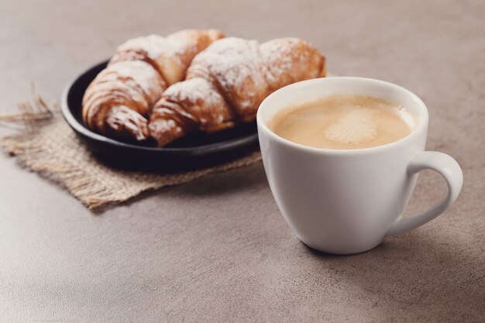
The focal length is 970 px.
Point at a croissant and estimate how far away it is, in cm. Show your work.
Pixel: (230, 85)
Endpoints: (148, 125), (312, 46)
Size in pixels = √((312 - 148)² + (125 - 46)²) = 182 px
Real size ≈ 11.9 cm
Distance = focal length × real size / size in pixels = 970 × 11.9 / 182 = 63.4 cm
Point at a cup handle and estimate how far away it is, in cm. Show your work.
Pixel: (441, 207)
Endpoints: (400, 234), (449, 156)
Size in pixels = √((449 - 400)² + (234 - 156)²) = 92 px
Real size ≈ 4.6 cm
Distance = focal length × real size / size in pixels = 970 × 4.6 / 92 = 48.5 cm
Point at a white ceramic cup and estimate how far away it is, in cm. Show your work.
Pixel: (350, 176)
Endpoints: (262, 150), (454, 200)
Size in pixels = √((454 - 262)² + (200 - 150)²) = 198 px
Real size ≈ 10.1 cm
Distance = focal length × real size / size in pixels = 970 × 10.1 / 198 = 49.5 cm
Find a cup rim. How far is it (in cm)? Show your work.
Pixel: (334, 150)
Endpoints: (256, 118), (427, 118)
Size in pixels = 427 - 256 = 171 px
Real size ≈ 8.7 cm
Distance = focal length × real size / size in pixels = 970 × 8.7 / 171 = 49.4 cm
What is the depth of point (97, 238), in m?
0.549
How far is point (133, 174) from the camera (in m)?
0.609
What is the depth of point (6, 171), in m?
0.630
